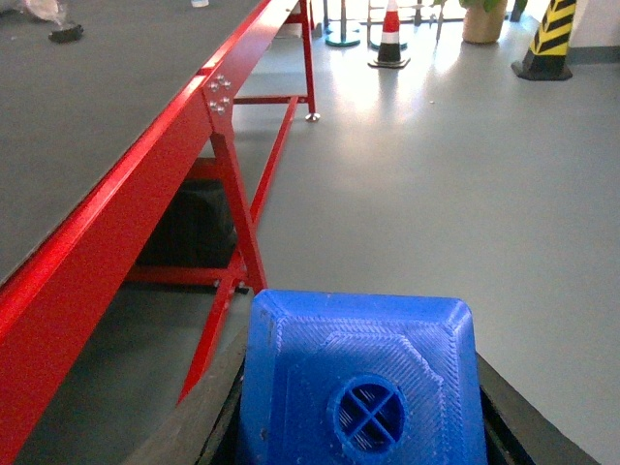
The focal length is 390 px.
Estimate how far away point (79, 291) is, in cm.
44.7
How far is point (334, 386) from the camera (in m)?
0.07
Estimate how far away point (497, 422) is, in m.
0.07
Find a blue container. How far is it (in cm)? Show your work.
Location: (362, 380)
Edges: (244, 377), (477, 377)
Span in the image = 477 - 244 = 233 px
Physical span ≈ 4.2 cm
Depth = focal length × physical span / span in the image = 390 × 4.2 / 233 = 7.0 cm
